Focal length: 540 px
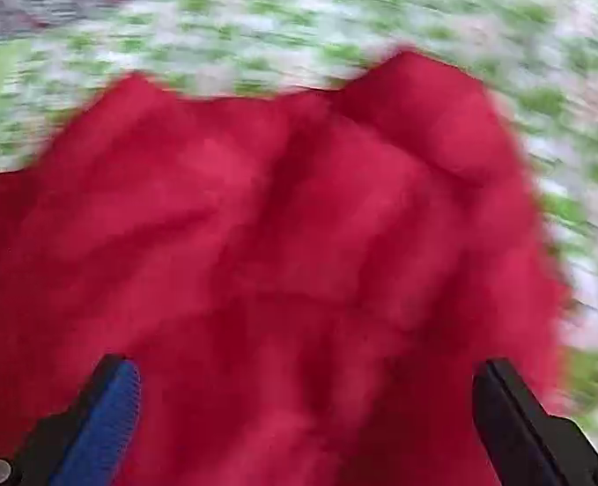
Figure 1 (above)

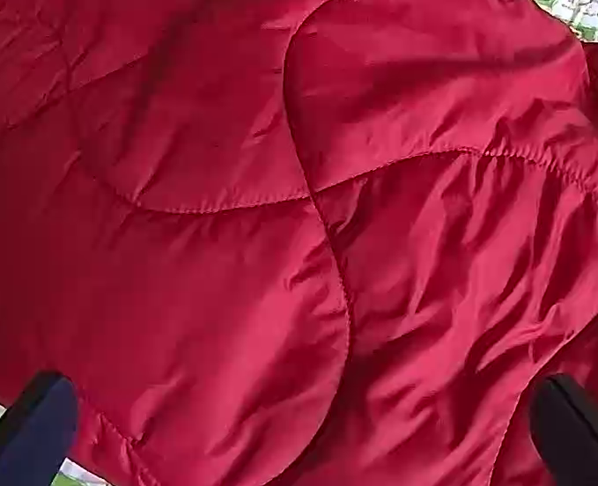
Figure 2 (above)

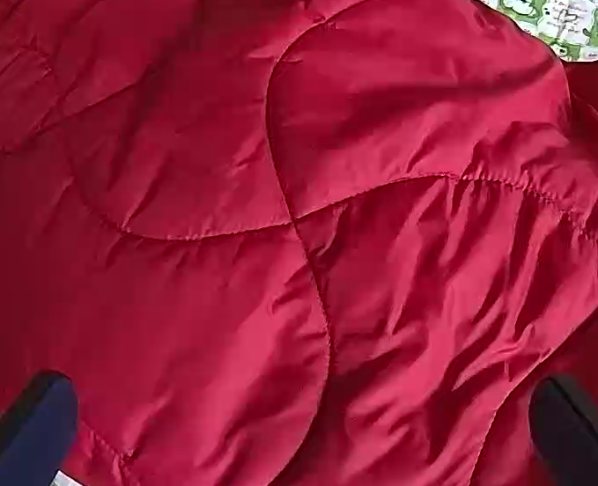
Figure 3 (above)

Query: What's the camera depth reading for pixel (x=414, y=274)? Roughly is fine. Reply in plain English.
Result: The depth of pixel (x=414, y=274) is 19 centimetres.
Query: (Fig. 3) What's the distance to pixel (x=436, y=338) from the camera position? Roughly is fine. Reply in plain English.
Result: The depth of pixel (x=436, y=338) is 18 centimetres.
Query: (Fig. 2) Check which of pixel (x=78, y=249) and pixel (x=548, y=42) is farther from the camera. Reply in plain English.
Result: Between pixel (x=78, y=249) and pixel (x=548, y=42), the greater distance from the camera belongs to pixel (x=548, y=42).
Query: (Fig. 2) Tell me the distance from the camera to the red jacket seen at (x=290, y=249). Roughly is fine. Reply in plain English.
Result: Seen from the camera, the red jacket seen at (x=290, y=249) lies at a depth of 18 centimetres.
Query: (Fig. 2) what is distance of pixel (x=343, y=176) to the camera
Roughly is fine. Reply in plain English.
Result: The depth of pixel (x=343, y=176) is 19 centimetres.
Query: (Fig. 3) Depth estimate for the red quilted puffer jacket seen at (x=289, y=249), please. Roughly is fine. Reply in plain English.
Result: The estimated depth of the red quilted puffer jacket seen at (x=289, y=249) from the camera is 19 centimetres.
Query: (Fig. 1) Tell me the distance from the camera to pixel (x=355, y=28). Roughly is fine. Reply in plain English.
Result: The estimated depth of pixel (x=355, y=28) from the camera is 45 centimetres.
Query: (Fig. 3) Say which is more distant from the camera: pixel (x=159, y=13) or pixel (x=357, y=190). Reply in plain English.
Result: When pixel (x=159, y=13) and pixel (x=357, y=190) are compared by camera distance, the farther is pixel (x=159, y=13).
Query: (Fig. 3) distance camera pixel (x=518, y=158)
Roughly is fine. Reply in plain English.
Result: In camera coordinates, pixel (x=518, y=158) has a depth of 21 centimetres.
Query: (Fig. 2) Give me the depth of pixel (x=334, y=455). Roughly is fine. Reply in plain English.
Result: From the lens, pixel (x=334, y=455) is about 16 centimetres away.
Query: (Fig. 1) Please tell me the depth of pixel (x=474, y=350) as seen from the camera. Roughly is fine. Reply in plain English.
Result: The distance from the camera to pixel (x=474, y=350) comes out to 18 centimetres.
